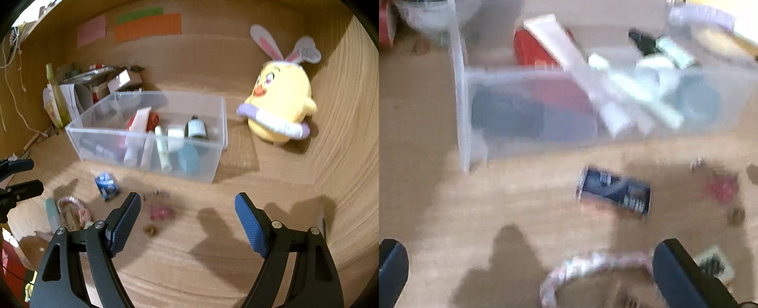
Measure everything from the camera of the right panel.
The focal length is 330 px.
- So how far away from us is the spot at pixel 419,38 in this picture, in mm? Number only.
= 312
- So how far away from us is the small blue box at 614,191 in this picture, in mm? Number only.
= 215
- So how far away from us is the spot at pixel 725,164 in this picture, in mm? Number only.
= 267
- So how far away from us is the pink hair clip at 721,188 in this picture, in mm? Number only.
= 247
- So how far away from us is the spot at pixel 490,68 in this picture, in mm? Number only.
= 296
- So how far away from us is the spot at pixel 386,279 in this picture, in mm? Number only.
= 82
